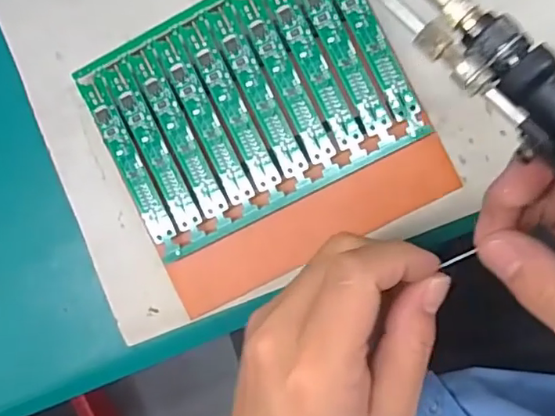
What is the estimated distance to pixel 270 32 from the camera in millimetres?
300

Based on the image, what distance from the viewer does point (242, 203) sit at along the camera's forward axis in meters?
0.308

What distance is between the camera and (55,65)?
13.28 inches

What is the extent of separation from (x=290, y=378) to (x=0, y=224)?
261mm

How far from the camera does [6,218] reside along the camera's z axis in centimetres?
37.6

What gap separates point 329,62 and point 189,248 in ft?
0.424

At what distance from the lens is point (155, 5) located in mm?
328

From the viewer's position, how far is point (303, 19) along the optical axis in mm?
296

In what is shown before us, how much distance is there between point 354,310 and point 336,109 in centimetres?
13.5

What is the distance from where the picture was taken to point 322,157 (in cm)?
29.9

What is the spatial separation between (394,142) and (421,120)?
0.062 ft

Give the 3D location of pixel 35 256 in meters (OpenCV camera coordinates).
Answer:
(-0.161, 0.032, 0.381)

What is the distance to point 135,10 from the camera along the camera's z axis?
13.04 inches

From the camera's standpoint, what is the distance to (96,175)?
33.4cm

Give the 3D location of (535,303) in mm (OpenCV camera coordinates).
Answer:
(99, 36, 202)

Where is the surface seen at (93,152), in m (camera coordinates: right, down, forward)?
(-0.108, -0.033, 0.334)

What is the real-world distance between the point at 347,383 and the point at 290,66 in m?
0.175
